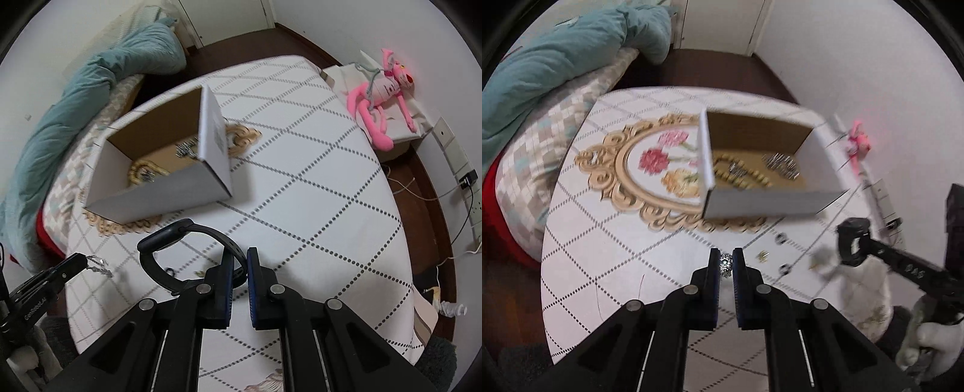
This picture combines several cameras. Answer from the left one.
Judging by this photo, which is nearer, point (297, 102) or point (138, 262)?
point (138, 262)

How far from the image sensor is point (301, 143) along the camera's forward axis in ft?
0.66

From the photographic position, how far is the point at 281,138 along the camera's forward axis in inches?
8.33

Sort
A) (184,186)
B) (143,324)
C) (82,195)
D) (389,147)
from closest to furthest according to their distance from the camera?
(143,324) < (184,186) < (82,195) < (389,147)

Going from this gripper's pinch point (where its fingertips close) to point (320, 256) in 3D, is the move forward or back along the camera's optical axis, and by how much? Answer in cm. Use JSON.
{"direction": "forward", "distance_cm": 2.4}

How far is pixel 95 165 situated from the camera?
0.652 feet

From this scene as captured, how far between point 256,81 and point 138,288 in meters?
0.36

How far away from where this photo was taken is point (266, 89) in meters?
0.26

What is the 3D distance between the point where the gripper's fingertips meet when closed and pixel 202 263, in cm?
7.0

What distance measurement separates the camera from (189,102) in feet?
0.66

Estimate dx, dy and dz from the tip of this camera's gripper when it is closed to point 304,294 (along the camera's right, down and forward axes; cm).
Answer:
(5.7, 4.4, 1.6)

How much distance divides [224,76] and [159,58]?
77.0 centimetres

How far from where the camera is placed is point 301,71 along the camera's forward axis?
10.04 inches

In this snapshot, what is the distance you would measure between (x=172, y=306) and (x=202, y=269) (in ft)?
0.38

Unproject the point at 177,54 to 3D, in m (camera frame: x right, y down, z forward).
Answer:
(-0.439, -1.055, 0.922)

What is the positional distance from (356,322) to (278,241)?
124 millimetres

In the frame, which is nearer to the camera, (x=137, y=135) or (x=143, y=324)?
(x=143, y=324)

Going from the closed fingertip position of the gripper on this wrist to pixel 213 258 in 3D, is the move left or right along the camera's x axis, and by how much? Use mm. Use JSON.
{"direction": "left", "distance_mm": 28}

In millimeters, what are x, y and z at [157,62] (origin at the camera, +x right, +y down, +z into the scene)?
(-439, -754, 693)

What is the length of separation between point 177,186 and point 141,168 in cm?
14.2

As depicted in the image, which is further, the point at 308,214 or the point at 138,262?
the point at 138,262

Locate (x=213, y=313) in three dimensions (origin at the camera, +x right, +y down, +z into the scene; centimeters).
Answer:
(-1.1, 4.3, 6.4)

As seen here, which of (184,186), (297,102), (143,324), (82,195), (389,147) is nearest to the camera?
(143,324)

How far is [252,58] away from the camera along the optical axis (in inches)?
44.33

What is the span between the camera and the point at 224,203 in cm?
20.1

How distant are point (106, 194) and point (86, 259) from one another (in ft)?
0.33

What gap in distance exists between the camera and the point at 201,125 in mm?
152
